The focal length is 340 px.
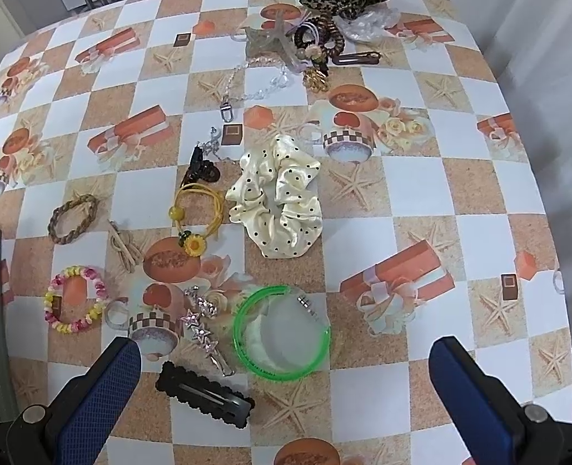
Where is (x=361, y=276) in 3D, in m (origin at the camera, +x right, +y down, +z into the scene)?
(0.064, 0.037, 0.284)

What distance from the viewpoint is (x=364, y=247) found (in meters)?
0.293

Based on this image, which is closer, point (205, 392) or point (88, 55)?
point (205, 392)

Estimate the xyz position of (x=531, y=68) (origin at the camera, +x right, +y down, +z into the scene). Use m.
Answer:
(0.433, -0.295, 0.439)

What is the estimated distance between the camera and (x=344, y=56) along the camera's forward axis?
1.194 ft

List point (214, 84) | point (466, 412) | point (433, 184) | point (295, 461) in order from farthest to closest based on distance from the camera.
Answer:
point (214, 84) → point (433, 184) → point (295, 461) → point (466, 412)

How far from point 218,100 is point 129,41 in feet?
0.622

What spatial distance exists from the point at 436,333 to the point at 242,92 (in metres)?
0.309

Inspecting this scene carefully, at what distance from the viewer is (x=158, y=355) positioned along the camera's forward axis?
261 millimetres

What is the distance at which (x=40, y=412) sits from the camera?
2.40 inches

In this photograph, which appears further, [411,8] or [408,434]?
[411,8]

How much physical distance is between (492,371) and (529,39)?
0.551 meters

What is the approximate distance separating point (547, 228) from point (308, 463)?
34.1 cm

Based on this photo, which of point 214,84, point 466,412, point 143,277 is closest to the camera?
point 466,412

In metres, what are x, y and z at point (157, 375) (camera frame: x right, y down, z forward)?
(-0.108, 0.120, 0.256)

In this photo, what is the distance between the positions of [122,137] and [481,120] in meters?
0.410

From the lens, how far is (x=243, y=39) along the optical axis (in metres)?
0.378

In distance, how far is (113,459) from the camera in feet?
0.747

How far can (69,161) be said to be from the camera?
1.069ft

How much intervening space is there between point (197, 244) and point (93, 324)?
0.125m

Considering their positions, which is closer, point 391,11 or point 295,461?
point 295,461

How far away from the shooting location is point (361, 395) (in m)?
0.252

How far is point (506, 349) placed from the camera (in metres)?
0.259
